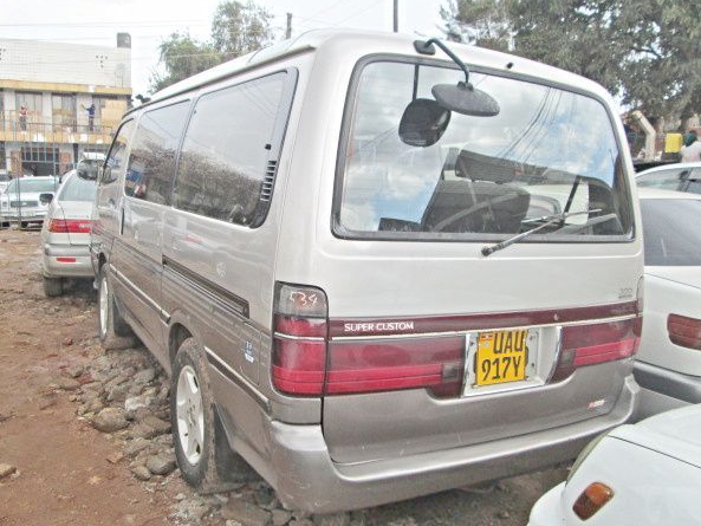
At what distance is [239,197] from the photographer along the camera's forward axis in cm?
247

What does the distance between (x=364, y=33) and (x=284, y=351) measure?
117 centimetres

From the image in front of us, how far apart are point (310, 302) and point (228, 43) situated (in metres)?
43.0

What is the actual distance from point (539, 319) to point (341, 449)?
0.95 metres

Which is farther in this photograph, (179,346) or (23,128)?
(23,128)

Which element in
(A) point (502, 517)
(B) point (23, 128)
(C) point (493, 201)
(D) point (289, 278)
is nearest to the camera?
(D) point (289, 278)

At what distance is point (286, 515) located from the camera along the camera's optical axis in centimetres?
275

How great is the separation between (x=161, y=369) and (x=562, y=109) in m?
3.44

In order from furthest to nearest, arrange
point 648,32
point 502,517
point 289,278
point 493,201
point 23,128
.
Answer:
point 23,128
point 648,32
point 502,517
point 493,201
point 289,278

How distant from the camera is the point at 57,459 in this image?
11.0 ft

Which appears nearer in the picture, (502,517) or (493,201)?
(493,201)

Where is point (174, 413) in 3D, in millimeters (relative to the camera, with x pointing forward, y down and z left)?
(3158, 797, 935)

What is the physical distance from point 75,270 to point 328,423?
18.0ft

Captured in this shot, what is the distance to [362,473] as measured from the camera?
2.10 meters

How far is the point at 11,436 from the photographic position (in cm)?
362

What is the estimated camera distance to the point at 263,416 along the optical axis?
2166 millimetres

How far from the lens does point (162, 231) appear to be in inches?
132

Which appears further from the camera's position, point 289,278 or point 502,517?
point 502,517

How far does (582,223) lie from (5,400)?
394 cm

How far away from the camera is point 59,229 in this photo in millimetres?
6655

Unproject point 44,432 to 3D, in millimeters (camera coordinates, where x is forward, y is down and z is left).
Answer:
(3693, 1053, 1908)

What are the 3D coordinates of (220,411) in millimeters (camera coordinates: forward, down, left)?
(2600, 650, 567)

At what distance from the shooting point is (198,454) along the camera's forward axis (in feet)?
9.57
